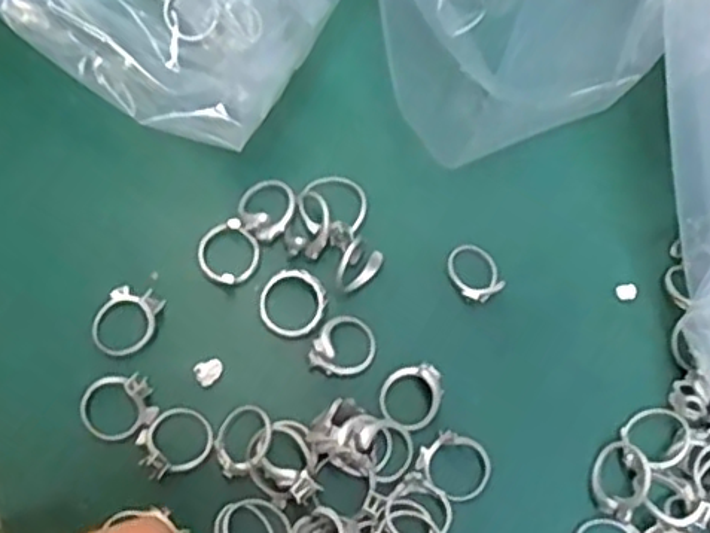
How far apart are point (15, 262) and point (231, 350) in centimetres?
7.9

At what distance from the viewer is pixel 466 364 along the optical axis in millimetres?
288

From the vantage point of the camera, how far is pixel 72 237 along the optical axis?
28.1 centimetres

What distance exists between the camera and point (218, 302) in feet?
0.92

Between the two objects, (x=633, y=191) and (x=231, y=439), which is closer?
(x=231, y=439)

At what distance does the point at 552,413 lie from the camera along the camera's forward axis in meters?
0.28

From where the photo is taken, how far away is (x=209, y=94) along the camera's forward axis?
0.27 metres

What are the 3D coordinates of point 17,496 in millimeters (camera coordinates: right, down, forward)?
(-107, 73, 261)

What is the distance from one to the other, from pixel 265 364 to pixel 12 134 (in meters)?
0.12

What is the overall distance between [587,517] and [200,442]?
12.6 cm

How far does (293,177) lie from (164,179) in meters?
0.04

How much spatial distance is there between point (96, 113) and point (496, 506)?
0.19 meters

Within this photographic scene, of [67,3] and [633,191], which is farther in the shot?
[633,191]

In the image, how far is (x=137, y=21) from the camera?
263 millimetres

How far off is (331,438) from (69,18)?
0.518 ft

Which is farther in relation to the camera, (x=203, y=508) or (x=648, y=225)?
(x=648, y=225)

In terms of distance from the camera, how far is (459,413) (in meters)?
0.28

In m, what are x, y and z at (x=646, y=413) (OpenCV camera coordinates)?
(0.097, 0.049, 0.278)

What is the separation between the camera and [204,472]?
0.876 feet

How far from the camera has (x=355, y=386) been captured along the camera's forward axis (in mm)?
277

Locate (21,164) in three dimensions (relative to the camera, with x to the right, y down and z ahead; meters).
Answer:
(-0.116, -0.035, 0.286)
